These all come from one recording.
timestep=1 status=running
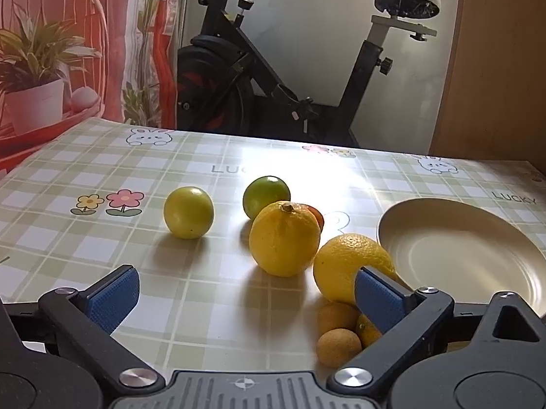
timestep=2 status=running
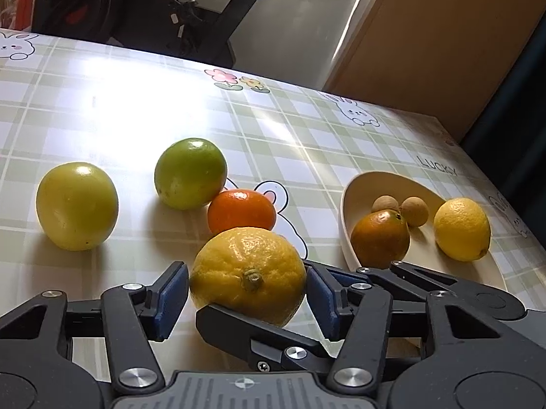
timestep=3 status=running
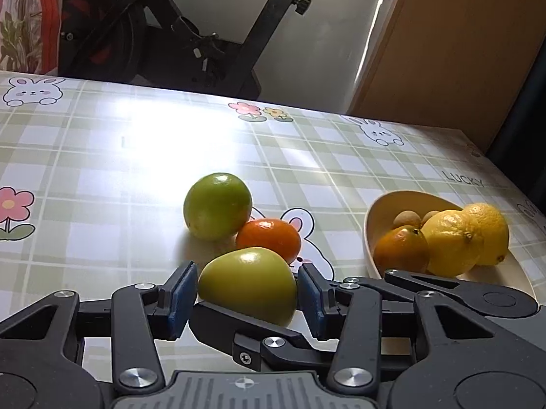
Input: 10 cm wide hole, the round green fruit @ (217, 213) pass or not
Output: Yes
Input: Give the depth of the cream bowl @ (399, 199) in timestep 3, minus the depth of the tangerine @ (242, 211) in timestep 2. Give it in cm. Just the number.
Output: 10.4
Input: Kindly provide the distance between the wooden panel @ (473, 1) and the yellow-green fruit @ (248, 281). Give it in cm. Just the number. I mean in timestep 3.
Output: 68.2
